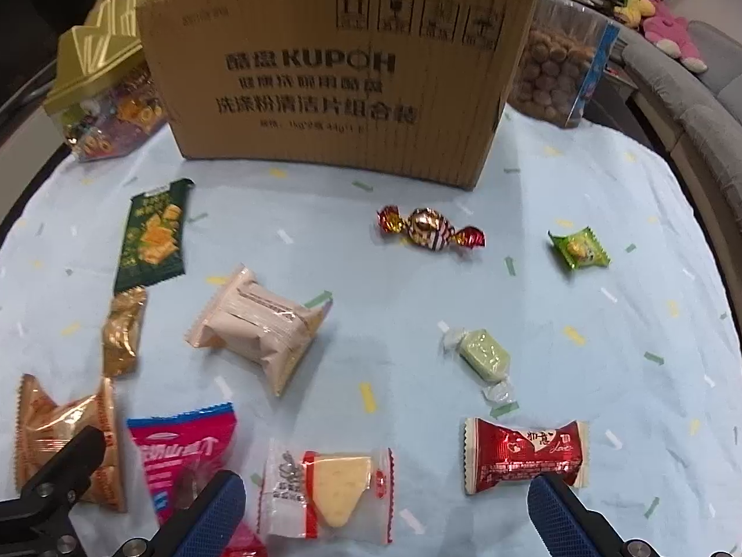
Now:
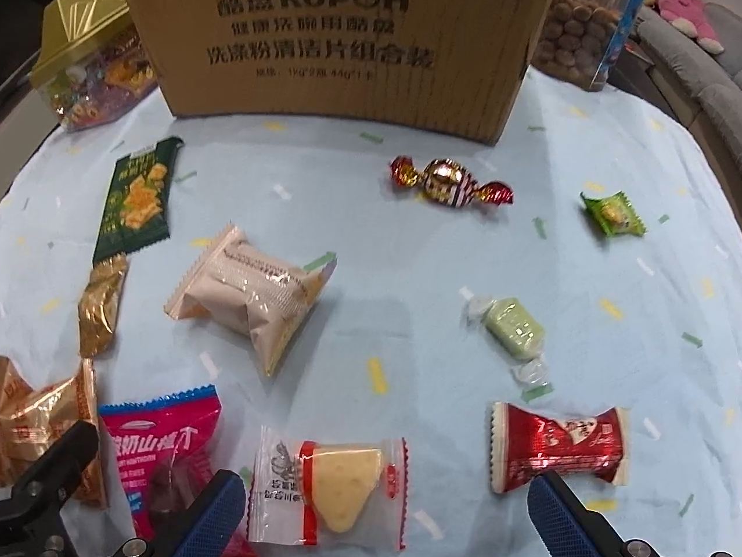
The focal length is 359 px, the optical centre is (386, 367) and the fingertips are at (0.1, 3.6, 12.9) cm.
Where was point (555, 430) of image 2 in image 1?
[519, 440]
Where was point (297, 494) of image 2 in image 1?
[300, 495]
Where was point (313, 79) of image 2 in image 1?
[311, 131]
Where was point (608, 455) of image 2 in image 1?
[567, 461]
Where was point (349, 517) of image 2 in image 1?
[344, 514]
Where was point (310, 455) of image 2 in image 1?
[312, 461]
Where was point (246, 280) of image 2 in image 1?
[257, 315]
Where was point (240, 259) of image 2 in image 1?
[252, 297]
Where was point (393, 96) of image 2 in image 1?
[382, 148]
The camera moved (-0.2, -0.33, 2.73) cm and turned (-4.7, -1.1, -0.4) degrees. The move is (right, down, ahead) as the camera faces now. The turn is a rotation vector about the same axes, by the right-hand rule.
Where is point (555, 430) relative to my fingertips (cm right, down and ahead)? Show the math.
Same point in image 1: (519, 440)
Lens distortion: too large to triangulate
Estimated depth ≈ 12.1 cm
Right of the camera ≈ 6.3 cm
Down from the camera ≈ 2.3 cm
From the fingertips = (right, down, depth) - fingertips = (6.3, 2.3, 12.1) - (0.1, 3.6, 12.9) = (6.2, -1.3, -0.8) cm
Between the fingers? no
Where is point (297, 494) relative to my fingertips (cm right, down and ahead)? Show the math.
Same point in image 1: (300, 495)
Lens distortion: small
Corrected for the turn = (300, 495) rotated by (4.7, 1.1, 0.4) degrees = (309, 462)
Disparity in y = 462 - 494 = -32 px
Pixels from centre = 462 - 367 = 95 px
Depth = (focal length × move down - pixels from centre × move ahead) / disparity = (359 × (-0.33) - 95 × 2.73) / (-32) = (-118.47 - 259.35) / (-32) = -377.82 / (-32) = 11.8 cm
Right of the camera ≈ -3.1 cm
Down from the camera ≈ 4.5 cm
From the fingertips = (right, down, depth) - fingertips = (-3.1, 4.5, 11.8) - (0.1, 3.6, 12.9) = (-3.2, 0.9, -1.1) cm
Between the fingers? maybe
